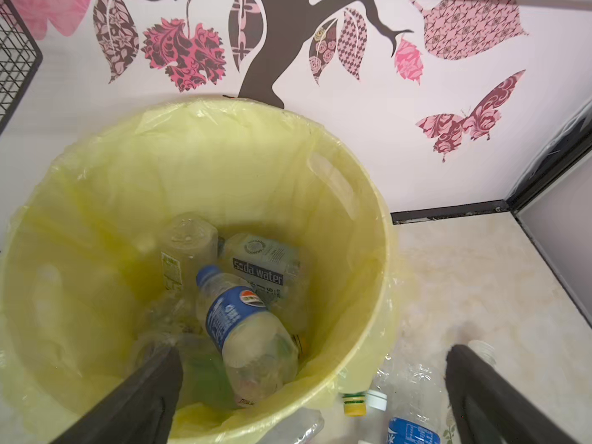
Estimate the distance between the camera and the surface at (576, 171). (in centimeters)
55.9
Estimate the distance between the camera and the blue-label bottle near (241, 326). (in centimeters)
24.6
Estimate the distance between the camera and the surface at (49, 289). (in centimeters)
20.3
